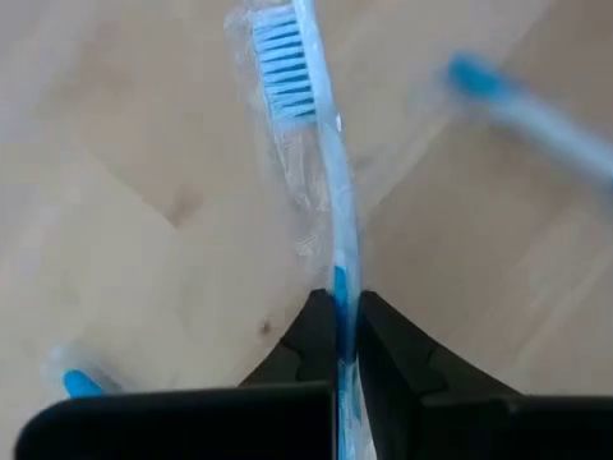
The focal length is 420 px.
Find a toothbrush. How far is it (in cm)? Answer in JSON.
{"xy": [519, 110], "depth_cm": 12.5}
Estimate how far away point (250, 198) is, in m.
0.137
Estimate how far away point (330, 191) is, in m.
0.133
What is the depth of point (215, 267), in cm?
13.8
